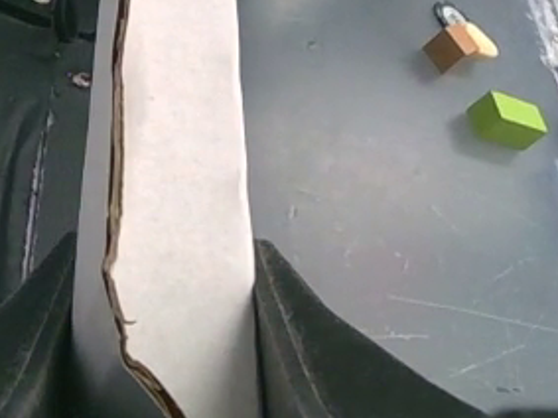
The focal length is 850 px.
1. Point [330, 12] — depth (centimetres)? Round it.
59 cm
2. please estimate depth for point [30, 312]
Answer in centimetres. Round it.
10 cm
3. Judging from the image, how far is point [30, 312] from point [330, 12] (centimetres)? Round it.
51 cm
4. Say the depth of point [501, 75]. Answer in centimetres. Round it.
70 cm
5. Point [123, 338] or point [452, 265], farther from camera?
point [452, 265]
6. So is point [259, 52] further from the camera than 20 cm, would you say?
yes
